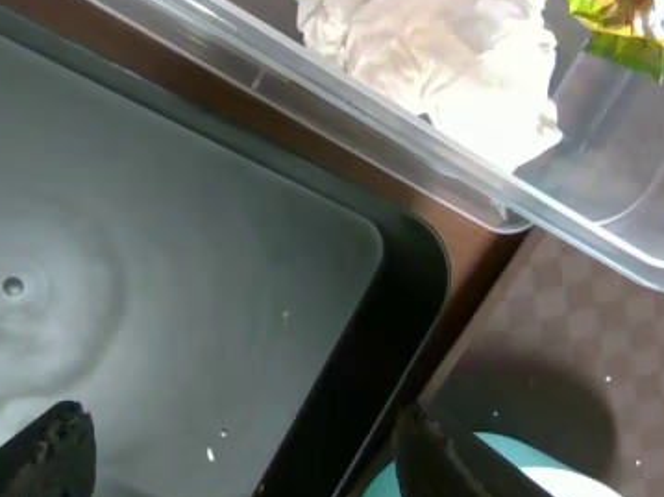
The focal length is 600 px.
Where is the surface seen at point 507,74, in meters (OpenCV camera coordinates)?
(0.050, -0.050, 0.179)

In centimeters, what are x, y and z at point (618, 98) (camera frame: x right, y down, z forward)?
(9.8, -5.2, 22.2)

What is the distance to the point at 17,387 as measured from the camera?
0.23 m

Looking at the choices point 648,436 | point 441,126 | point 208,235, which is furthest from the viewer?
point 648,436

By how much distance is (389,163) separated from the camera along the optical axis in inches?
9.33

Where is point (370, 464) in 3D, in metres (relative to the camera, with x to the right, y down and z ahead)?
(0.015, 0.090, 0.259)

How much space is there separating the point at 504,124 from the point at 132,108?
0.415 ft

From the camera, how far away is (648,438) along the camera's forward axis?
11.47 inches

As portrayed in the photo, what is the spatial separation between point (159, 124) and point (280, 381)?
0.373ft

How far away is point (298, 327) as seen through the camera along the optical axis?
244mm

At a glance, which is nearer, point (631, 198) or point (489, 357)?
point (631, 198)

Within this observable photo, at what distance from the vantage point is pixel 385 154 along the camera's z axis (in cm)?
23.6

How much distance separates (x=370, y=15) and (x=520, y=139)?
0.196 feet

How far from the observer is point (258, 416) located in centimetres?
25.0

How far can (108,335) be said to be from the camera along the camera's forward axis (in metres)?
0.23

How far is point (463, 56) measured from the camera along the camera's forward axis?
175mm

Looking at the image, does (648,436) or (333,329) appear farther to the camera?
(648,436)

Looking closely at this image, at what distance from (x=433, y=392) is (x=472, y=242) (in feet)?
0.21

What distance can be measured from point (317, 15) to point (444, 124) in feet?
0.18

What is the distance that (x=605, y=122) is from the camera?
229mm

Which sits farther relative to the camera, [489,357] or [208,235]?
[489,357]

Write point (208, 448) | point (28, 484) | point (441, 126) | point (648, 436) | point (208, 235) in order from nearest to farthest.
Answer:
1. point (28, 484)
2. point (441, 126)
3. point (208, 235)
4. point (208, 448)
5. point (648, 436)

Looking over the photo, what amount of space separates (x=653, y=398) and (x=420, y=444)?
23.6 centimetres
